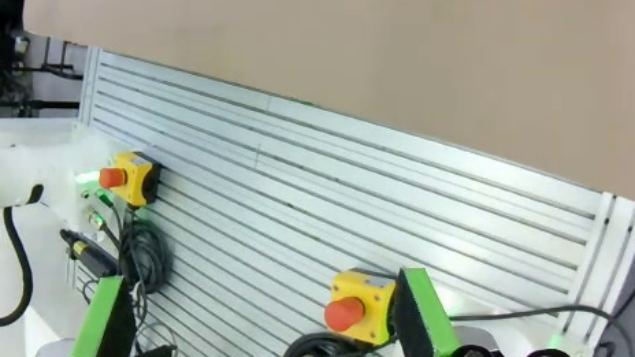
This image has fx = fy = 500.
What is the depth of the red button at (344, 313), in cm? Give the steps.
Actual size ≈ 4.5 cm
Edges: (326, 319), (363, 308)
Apparent size = √((363 - 326)² + (319 - 308)²) = 39 px
Depth = focal length × actual size / apparent size = 500 × 4.5 / 39 = 57.7 cm
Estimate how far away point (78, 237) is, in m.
1.10
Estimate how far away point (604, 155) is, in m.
0.34
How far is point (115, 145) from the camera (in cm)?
98.8
